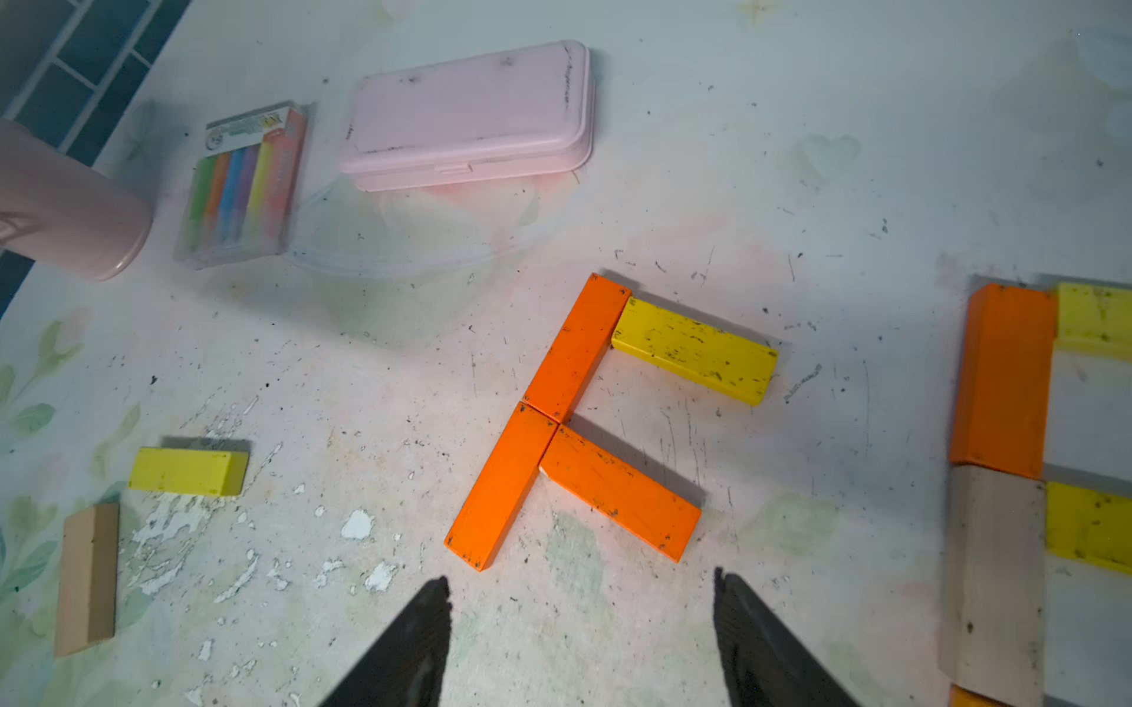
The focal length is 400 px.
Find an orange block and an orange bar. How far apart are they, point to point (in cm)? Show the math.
Orange block: pixel (1012, 315), depth ~ 20.0 cm
Orange bar: pixel (642, 506), depth ~ 21.5 cm
Offset in the image plane ~ 20.7 cm
Depth offset = 21.5 - 20.0 = 1.5 cm
Distance = sqrt(offset in the image plane**2 + depth offset**2) = sqrt(20.7**2 + 1.5**2) = 20.8 cm
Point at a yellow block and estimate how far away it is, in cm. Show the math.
Pixel: (705, 354)
Edge pixels: (618, 321), (768, 379)
Apparent span = sqrt((768 - 618)**2 + (379 - 321)**2) = 161 px
Actual span ~ 8.9 cm
Depth = focal length * actual span / apparent span = 400 * 8.9 / 161 = 22.1 cm
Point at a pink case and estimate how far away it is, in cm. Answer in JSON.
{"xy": [489, 116], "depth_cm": 28.7}
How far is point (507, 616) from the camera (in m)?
0.229
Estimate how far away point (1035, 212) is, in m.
0.223
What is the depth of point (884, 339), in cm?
22.3
